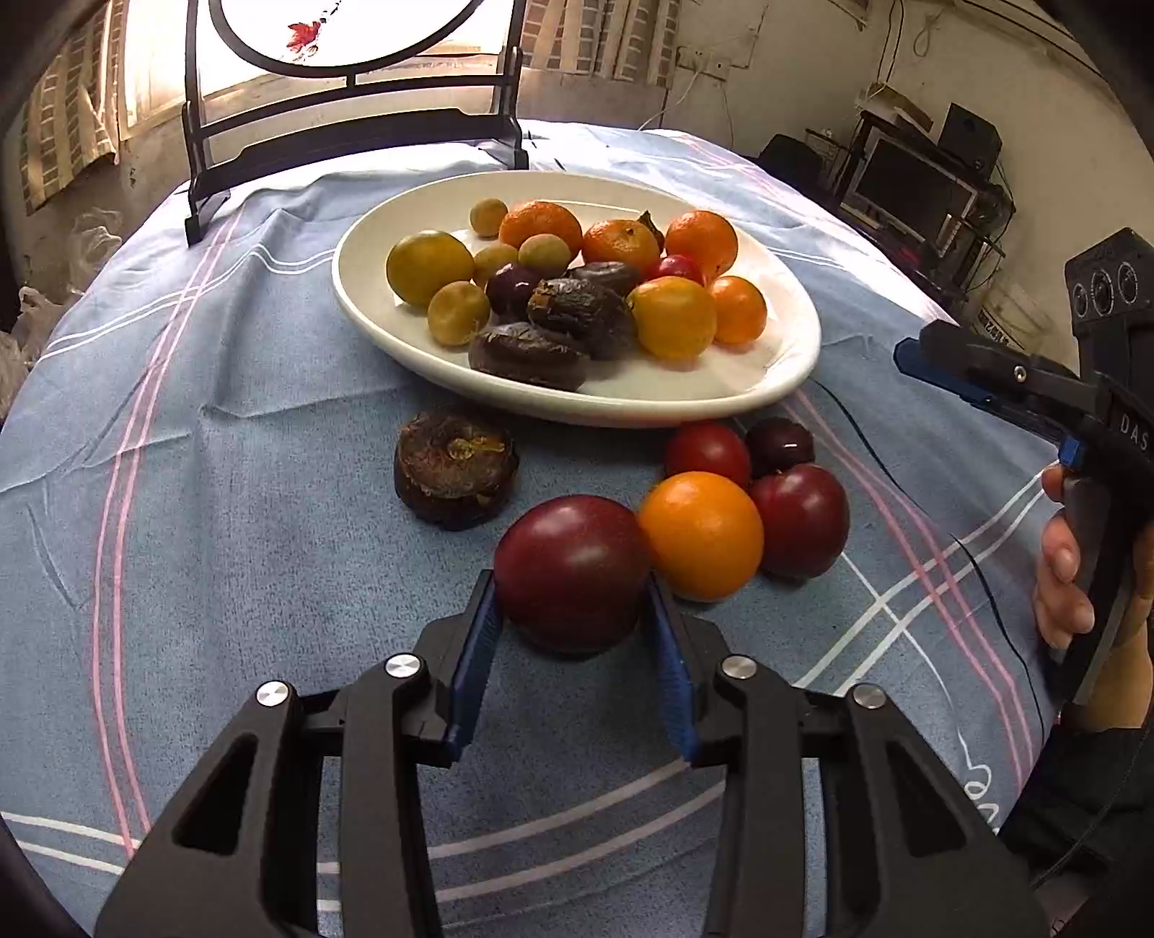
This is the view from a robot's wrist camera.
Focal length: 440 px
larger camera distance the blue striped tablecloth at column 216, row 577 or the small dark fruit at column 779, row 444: the small dark fruit
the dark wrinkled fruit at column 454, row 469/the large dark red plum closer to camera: the large dark red plum
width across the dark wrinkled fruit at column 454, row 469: 0.038 meters
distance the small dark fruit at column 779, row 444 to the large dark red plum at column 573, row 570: 0.100 meters
